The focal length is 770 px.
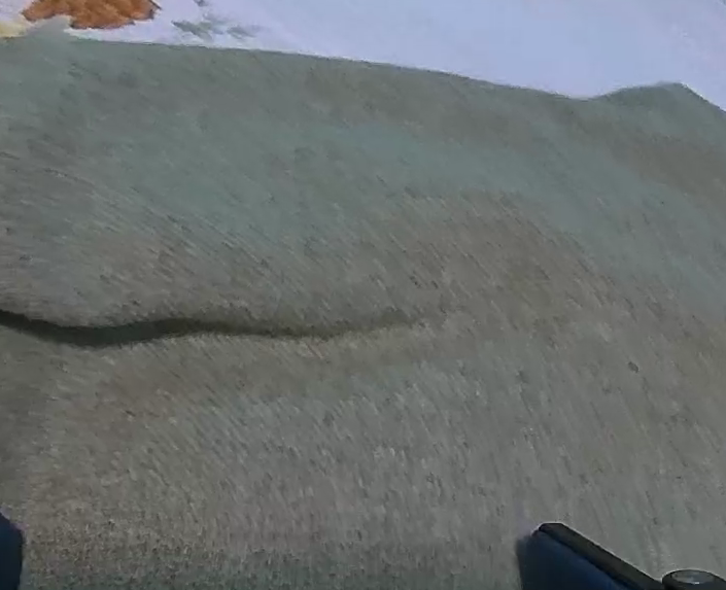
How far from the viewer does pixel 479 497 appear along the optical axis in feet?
0.498

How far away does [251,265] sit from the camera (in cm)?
17.5

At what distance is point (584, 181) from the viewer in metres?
0.249

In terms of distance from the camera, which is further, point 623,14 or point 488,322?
point 623,14

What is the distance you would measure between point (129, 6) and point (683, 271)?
255 mm

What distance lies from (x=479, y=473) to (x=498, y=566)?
0.073 ft

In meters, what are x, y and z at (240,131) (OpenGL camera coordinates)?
(-0.034, 0.047, -0.213)

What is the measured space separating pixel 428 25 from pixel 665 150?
135 millimetres

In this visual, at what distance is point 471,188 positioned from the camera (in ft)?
0.733

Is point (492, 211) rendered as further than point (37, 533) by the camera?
Yes

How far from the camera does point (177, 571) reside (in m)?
0.124

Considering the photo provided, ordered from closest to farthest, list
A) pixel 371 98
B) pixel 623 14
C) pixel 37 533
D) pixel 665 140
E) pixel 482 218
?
1. pixel 37 533
2. pixel 482 218
3. pixel 371 98
4. pixel 665 140
5. pixel 623 14

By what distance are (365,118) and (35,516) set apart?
15.9 cm

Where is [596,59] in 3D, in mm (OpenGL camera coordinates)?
(122, 122, -374)

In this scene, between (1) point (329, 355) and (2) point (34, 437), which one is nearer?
(2) point (34, 437)

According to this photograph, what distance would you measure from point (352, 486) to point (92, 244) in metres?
0.078

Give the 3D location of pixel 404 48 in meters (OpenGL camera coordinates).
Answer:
(0.020, 0.109, -0.330)

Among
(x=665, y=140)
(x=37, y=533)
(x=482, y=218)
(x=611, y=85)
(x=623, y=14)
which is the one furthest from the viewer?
(x=623, y=14)

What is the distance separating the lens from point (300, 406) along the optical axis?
157 millimetres

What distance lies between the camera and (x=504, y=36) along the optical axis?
1.203 feet

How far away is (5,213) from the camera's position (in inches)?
6.36

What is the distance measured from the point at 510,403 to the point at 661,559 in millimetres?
50

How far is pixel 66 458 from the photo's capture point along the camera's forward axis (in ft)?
0.441
